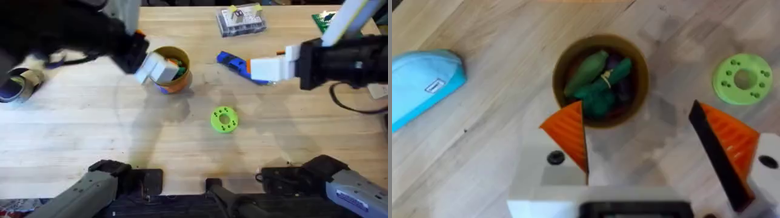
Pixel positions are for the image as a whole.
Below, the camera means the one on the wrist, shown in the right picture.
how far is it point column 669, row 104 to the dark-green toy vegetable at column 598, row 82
150 millimetres
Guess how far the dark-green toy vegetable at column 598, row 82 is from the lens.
327 millimetres or so.
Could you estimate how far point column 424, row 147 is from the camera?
431 millimetres, roughly.
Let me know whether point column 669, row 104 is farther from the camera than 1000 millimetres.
No.
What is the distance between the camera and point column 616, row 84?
About 354 millimetres.
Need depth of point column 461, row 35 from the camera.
It's 414 millimetres away.
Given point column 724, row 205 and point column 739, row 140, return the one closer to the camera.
The closer one is point column 739, row 140.
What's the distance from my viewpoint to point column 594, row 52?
That's 351 millimetres.
